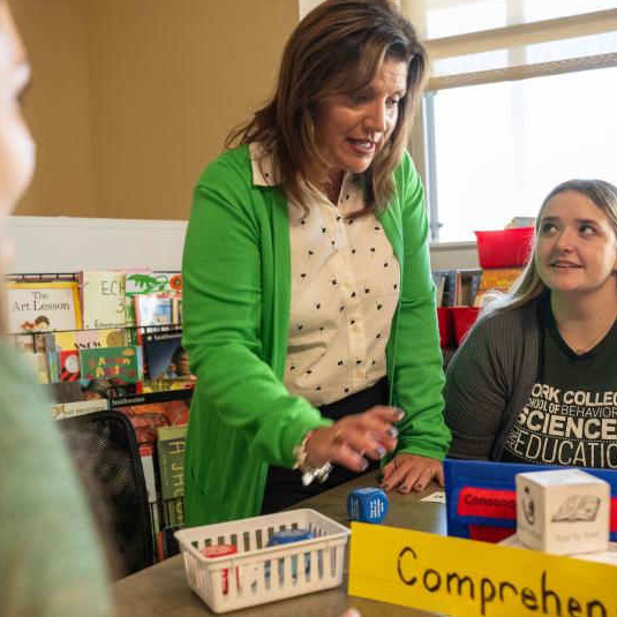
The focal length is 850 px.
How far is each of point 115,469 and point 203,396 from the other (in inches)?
7.9

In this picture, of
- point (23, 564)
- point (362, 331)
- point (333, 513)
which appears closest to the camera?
point (23, 564)

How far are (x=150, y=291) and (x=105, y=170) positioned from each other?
250 centimetres

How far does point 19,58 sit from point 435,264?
11.0ft

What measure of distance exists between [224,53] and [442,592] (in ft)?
11.3

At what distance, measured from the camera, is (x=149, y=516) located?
151 cm

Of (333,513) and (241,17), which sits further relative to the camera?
(241,17)

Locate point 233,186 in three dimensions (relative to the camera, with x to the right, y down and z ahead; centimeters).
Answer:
(-12, -20, 140)

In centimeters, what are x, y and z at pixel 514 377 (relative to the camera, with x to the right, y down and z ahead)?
(44, 15, 182)

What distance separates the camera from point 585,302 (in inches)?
73.5

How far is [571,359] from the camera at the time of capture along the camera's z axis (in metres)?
1.80

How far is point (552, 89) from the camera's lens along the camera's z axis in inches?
144

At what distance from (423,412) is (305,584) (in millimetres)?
655

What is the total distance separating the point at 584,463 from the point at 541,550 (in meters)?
0.89

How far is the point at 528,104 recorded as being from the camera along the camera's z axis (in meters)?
3.71

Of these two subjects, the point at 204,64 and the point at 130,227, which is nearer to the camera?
the point at 130,227

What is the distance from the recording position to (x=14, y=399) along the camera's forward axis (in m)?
0.40

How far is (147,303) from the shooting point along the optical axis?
2068mm

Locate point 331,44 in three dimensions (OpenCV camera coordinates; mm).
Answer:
(38, -429, 1378)

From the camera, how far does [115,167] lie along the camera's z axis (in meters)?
4.35

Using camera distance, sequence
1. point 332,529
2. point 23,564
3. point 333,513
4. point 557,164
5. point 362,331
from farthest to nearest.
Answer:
point 557,164
point 362,331
point 333,513
point 332,529
point 23,564

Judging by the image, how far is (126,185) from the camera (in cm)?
431

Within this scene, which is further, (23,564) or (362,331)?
(362,331)
